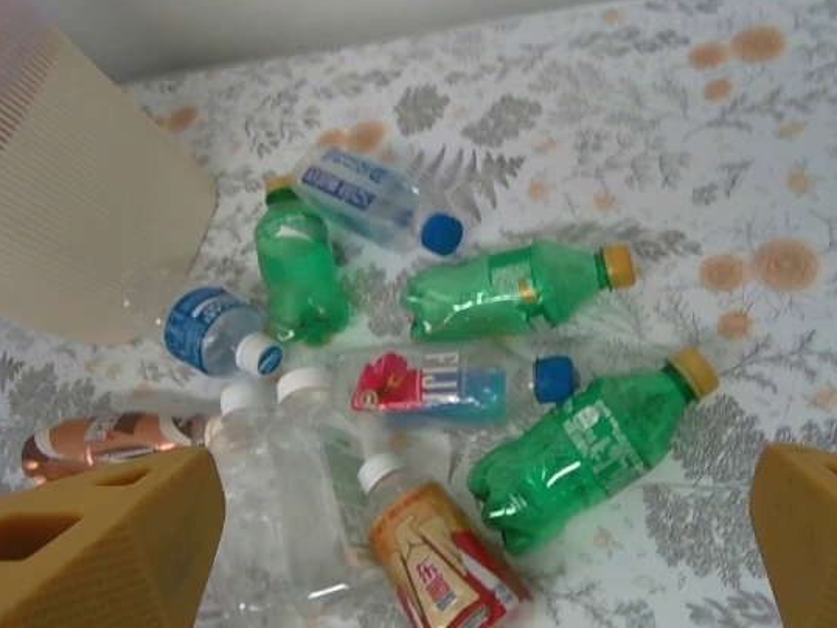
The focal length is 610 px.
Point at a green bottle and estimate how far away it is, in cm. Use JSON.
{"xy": [606, 450], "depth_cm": 34.1}
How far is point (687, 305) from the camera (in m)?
0.42
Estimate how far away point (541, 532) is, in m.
0.35
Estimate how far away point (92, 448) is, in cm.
45.5
